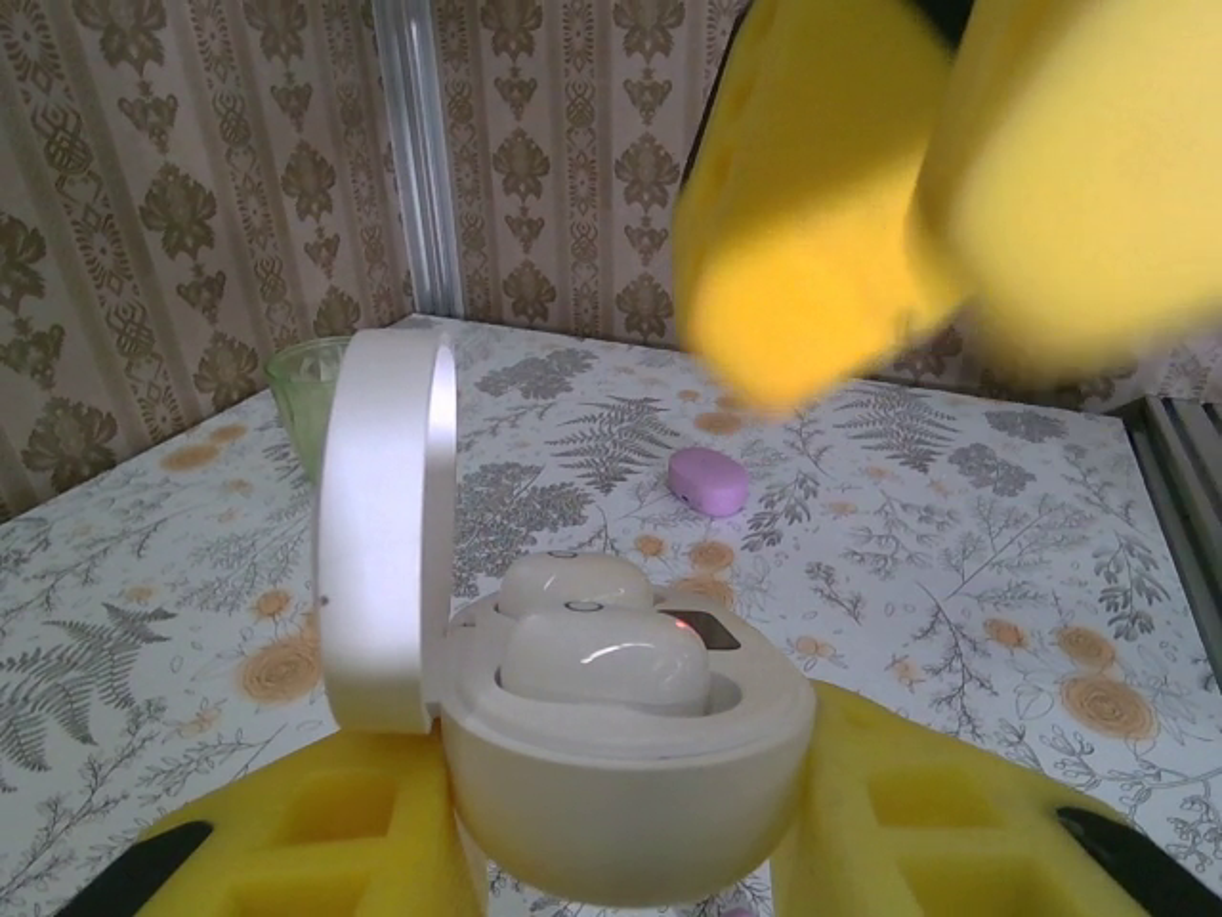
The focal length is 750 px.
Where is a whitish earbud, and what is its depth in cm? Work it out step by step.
Location: (634, 658)
Opposite edges: (509, 644), (708, 668)
Span in pixels = sqrt((708 - 509)**2 + (668 - 644)**2) = 200 px
True span ~ 1.9 cm
Distance = focal length * true span / span in pixels = 750 * 1.9 / 200 = 7.1 cm
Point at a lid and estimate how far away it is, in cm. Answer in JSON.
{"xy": [384, 535], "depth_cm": 5.6}
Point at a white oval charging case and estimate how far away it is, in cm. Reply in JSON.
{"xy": [617, 807], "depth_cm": 6.1}
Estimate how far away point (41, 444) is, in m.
0.519
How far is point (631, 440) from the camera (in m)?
0.582
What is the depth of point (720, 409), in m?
0.629
